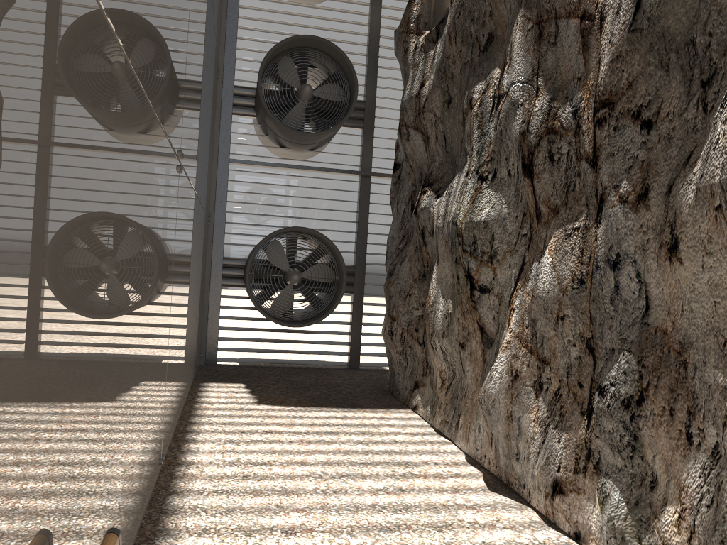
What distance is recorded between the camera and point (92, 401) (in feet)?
7.39

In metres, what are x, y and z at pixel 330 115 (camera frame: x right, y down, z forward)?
(-0.55, -2.60, 10.39)

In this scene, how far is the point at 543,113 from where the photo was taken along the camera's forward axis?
511cm

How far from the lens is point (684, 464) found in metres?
3.43

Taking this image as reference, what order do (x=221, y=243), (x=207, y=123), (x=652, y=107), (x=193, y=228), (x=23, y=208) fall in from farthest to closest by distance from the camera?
(x=221, y=243), (x=207, y=123), (x=193, y=228), (x=652, y=107), (x=23, y=208)

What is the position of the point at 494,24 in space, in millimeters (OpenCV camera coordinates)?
(1369, -2593, 6579)

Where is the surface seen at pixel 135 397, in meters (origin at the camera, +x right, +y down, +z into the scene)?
(-1.21, 0.66, 3.33)

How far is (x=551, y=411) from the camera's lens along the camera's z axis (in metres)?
4.73

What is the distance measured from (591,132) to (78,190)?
354 cm

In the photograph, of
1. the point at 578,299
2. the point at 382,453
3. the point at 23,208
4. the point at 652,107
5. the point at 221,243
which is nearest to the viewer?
the point at 23,208

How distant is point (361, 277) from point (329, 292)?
0.70m

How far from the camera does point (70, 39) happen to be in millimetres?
1686

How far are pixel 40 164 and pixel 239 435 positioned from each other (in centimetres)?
538

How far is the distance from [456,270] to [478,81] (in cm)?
202

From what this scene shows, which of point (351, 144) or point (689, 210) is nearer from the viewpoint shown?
point (689, 210)

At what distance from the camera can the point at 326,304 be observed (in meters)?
10.7

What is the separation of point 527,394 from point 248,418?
3.53m

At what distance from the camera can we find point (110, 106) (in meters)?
2.24

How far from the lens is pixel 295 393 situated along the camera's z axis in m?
8.90

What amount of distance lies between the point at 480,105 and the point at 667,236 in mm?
3304

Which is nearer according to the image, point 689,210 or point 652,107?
point 689,210

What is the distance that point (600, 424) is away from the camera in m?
4.12

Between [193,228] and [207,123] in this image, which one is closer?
[193,228]
